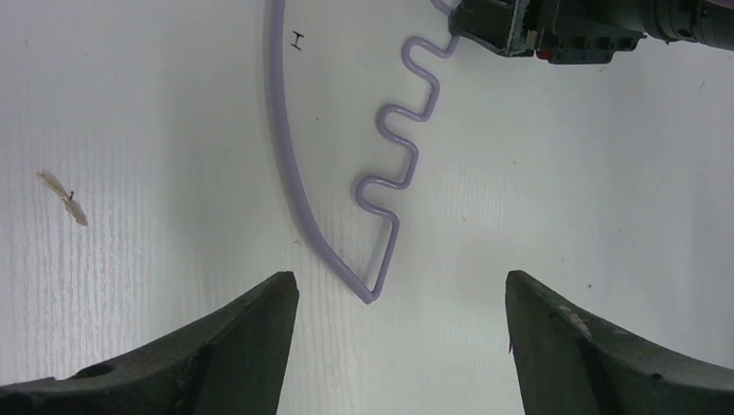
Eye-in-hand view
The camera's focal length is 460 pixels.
Tell me the distance between the camera and the surface at (147, 112). In m, please.
0.242 m.
How far is the surface at (593, 78) from where the picture was taken? In m, please.
0.358 m.
Need the farther of the surface at (657, 357) and the surface at (18, 206) from the camera.
The surface at (18, 206).
Is it the surface at (637, 176) or the surface at (455, 317) that's farther from the camera?
The surface at (637, 176).
Find the depth of the surface at (317, 141). In m, please.
0.275 m.
